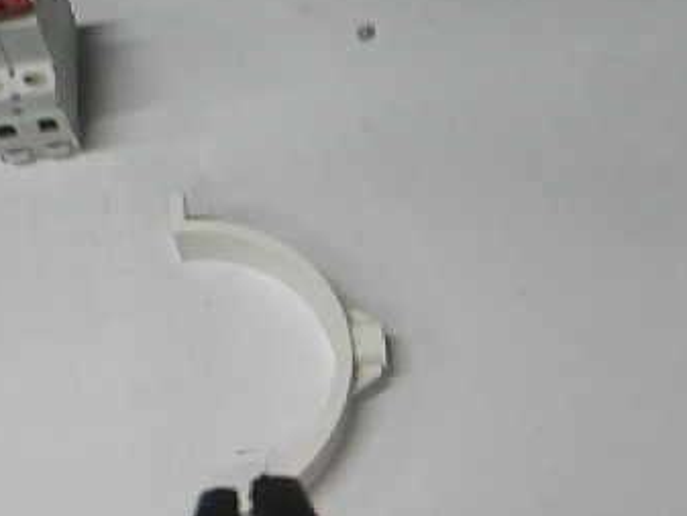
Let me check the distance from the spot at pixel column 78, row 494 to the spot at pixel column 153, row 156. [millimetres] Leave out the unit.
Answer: 149
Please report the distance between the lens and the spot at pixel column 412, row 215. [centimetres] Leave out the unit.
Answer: 40.2
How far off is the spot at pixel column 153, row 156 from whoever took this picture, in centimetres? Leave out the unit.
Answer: 42.2
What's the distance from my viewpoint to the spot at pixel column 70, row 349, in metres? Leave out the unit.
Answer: 0.374
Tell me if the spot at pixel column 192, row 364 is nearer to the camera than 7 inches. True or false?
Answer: false
